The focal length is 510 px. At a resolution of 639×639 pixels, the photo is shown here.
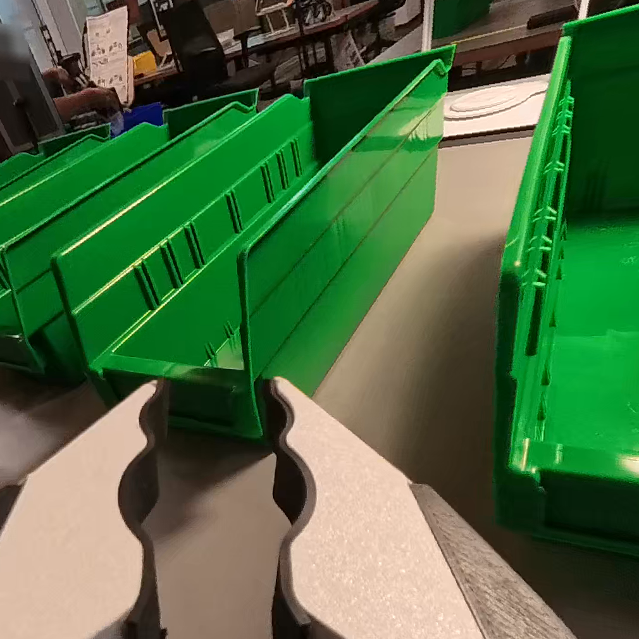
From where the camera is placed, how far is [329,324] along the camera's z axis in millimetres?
271

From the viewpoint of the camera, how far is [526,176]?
180 mm

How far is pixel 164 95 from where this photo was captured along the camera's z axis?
4.309 metres

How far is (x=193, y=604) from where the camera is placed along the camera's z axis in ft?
0.558

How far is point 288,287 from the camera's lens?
0.720 ft

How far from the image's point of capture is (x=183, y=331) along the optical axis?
28.8cm

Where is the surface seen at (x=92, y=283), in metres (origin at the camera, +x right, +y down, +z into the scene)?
(-0.110, -0.018, 0.234)

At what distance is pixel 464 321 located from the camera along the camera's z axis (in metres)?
0.306

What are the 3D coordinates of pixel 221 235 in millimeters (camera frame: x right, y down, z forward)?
(-66, -50, 327)

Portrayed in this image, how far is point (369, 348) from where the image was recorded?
0.299 m

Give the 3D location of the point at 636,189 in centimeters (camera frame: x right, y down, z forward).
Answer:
(18.0, -7.0, 37.5)

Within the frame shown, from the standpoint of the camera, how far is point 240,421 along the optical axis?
0.698ft
